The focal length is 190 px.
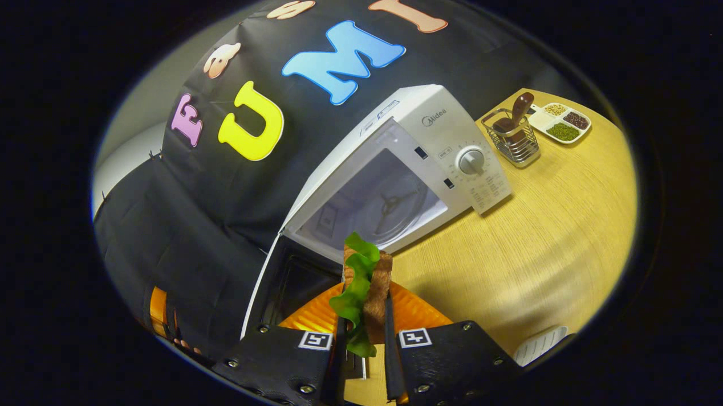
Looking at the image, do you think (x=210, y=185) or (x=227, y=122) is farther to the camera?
(x=210, y=185)

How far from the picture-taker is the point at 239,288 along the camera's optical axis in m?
0.863

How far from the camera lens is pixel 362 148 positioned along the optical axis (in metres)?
0.246

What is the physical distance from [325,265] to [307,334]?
0.299 meters

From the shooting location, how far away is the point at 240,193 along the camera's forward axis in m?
0.757

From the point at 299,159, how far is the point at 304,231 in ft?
1.299

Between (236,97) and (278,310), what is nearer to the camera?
(278,310)

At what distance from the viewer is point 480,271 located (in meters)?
0.217

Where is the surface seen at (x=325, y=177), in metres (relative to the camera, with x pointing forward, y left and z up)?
(0.280, 0.055, 0.044)

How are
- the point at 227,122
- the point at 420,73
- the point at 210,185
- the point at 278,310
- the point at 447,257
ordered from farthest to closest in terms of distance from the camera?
the point at 210,185 > the point at 227,122 > the point at 420,73 > the point at 447,257 > the point at 278,310

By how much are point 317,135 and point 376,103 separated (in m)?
0.238

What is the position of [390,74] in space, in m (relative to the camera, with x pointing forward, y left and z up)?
(0.446, -0.090, 0.467)

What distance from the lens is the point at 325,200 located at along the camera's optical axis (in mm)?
305

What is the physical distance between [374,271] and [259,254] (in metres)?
1.033

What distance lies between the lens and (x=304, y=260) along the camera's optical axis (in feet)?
1.062

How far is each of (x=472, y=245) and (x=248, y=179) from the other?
85.5 cm

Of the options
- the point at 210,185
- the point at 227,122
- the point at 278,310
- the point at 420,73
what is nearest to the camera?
the point at 278,310

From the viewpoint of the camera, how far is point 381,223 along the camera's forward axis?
1.384ft

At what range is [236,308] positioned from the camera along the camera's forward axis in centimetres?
73.9

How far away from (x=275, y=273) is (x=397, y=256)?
0.253m

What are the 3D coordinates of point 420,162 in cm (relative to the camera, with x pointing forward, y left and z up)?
(26.0, -8.9, 6.9)

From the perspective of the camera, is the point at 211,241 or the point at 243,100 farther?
the point at 211,241

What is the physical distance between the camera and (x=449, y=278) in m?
0.253
